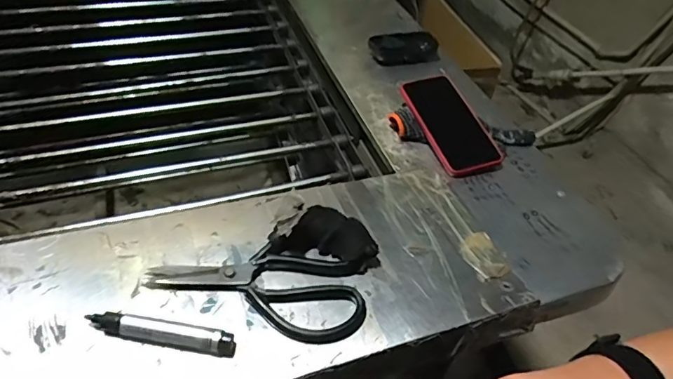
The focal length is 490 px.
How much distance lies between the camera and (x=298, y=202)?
483 millimetres

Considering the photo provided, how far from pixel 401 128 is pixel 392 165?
0.171ft

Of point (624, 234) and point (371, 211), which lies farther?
point (624, 234)

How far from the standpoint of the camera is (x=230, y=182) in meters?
1.485

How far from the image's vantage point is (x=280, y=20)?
88.2 cm

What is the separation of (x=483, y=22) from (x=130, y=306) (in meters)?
1.884

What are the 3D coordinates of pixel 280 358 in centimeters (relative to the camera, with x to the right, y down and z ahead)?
(-4.8, 14.3, 41.4)

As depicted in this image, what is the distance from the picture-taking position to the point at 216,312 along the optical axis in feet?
1.414

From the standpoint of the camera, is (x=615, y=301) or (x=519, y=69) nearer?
(x=615, y=301)

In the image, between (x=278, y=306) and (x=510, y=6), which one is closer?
(x=278, y=306)

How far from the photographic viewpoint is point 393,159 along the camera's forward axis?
612 millimetres

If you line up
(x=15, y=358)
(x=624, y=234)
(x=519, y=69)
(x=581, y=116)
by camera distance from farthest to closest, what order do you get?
(x=519, y=69) → (x=581, y=116) → (x=624, y=234) → (x=15, y=358)

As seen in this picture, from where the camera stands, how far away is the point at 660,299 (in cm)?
126.4

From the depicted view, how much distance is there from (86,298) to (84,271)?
3.1cm

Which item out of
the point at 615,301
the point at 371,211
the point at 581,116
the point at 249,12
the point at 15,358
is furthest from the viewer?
the point at 581,116

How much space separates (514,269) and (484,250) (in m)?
0.036

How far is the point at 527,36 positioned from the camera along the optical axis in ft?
5.742

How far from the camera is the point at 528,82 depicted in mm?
1824

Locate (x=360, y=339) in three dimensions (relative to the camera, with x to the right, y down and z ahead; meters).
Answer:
(0.021, 0.132, 0.432)

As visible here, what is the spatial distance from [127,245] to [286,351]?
187 millimetres

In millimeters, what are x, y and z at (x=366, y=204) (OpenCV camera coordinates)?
(33, 17, 543)

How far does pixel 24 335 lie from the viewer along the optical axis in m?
0.400

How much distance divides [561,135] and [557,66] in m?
0.243
